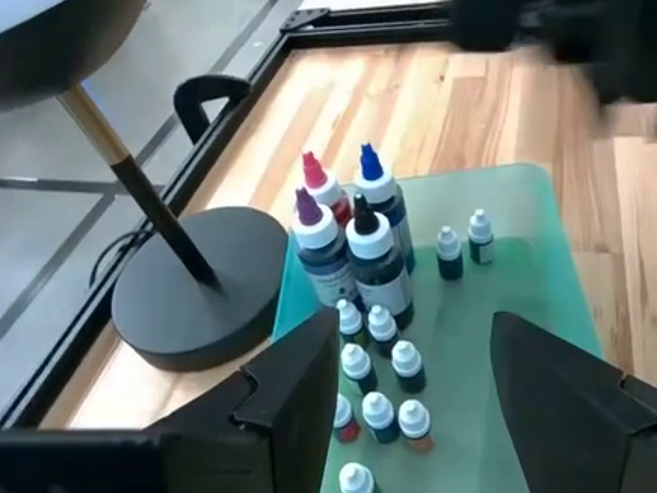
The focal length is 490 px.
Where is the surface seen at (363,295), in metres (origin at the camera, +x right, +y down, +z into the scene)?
(0.024, 0.033, 0.330)

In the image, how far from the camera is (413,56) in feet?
2.057

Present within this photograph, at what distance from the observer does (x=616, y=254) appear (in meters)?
0.348

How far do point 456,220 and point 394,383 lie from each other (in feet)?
0.468

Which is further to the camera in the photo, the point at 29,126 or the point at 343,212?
the point at 29,126

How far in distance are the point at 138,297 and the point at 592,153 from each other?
414 millimetres

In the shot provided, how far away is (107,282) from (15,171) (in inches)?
103.66

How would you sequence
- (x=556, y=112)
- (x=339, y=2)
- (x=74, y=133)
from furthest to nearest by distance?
(x=74, y=133)
(x=339, y=2)
(x=556, y=112)

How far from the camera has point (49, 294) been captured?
6.324 feet

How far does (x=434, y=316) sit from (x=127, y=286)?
0.253m

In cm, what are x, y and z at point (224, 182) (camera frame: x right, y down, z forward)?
(-11.0, -6.9, 54.0)

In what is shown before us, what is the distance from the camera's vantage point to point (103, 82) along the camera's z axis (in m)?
3.201

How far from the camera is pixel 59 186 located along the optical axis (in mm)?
2459

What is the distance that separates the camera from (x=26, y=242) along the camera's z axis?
220.1cm

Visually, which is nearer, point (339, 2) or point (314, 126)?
point (314, 126)

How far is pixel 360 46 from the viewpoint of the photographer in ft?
2.236

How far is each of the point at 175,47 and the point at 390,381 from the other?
3.469 m

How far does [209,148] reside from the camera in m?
0.567

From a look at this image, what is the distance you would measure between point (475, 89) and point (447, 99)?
0.034 metres

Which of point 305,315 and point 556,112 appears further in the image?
point 556,112

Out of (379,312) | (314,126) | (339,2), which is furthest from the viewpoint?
(339,2)

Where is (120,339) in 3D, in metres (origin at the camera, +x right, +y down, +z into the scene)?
(-0.171, 0.077, 0.424)

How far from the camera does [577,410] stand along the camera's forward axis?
0.067 m
